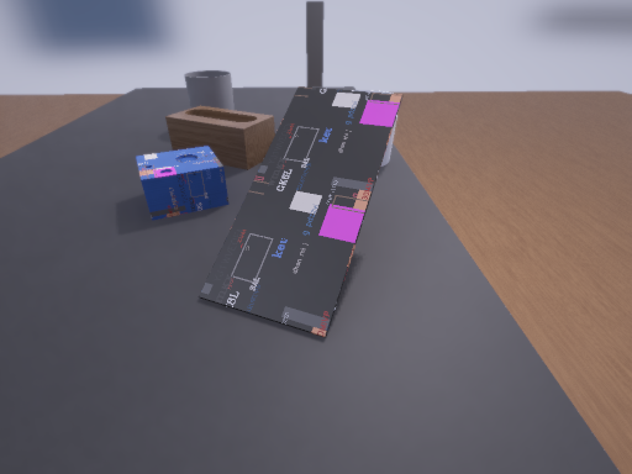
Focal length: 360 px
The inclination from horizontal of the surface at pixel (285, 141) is 32 degrees.
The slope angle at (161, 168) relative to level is 3 degrees.
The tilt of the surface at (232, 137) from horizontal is 90 degrees.
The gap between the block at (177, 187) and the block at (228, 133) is 0.05 meters.
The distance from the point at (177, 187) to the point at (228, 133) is 0.15 meters.
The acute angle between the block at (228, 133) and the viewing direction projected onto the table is 64 degrees.
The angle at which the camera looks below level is 33 degrees.
